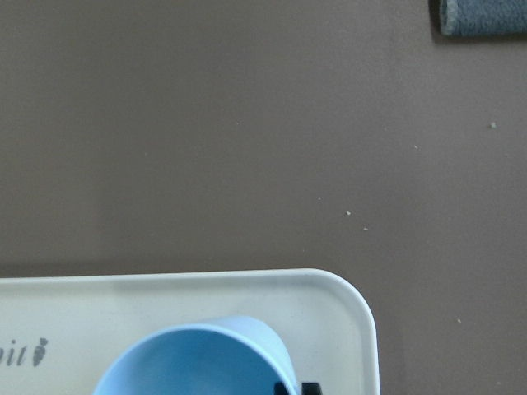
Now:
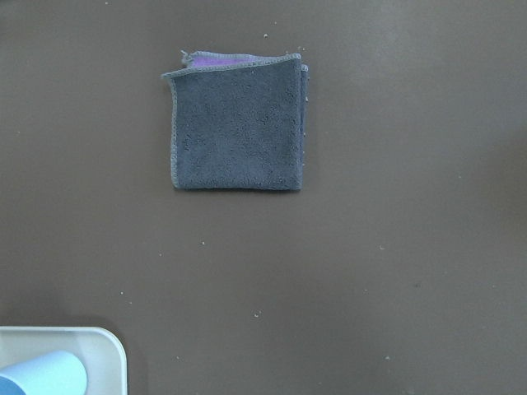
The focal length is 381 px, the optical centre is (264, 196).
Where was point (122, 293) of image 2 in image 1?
[347, 214]
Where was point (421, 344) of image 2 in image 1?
out of view
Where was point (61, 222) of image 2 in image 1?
[231, 102]
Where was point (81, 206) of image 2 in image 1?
[266, 76]
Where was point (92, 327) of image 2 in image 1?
[306, 269]
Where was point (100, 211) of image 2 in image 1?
[301, 81]
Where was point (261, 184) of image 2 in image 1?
out of view
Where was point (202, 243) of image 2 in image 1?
[490, 125]
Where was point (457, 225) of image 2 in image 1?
out of view
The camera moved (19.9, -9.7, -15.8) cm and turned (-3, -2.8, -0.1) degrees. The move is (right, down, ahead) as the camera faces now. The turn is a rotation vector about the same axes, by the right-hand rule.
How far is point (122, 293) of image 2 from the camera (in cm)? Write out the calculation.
Same point in image 1: (347, 214)
Lens distortion: small
Corrected for the turn = (347, 214) rotated by (3, 2.8, 0.1) degrees = (367, 194)
Shift in x = 367 - 122 = 245 px
Pixels from centre = 367 - 264 = 103 px
Depth = (focal length · move right - pixels from centre · move ahead) / shift = (381 · 19.9 - 103 · (-15.8)) / 245 = (7581.9 - (-1627.4)) / 245 = 9209.3 / 245 = 37.6 cm
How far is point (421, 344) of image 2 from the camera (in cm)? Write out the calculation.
Same point in image 1: out of view, so can't triangulate
Depth by eye ≈ 33.3 cm
